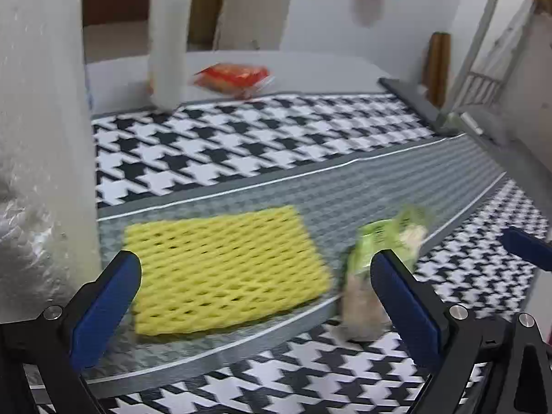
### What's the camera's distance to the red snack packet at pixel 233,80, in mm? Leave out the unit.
310

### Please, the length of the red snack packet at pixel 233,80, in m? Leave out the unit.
0.090

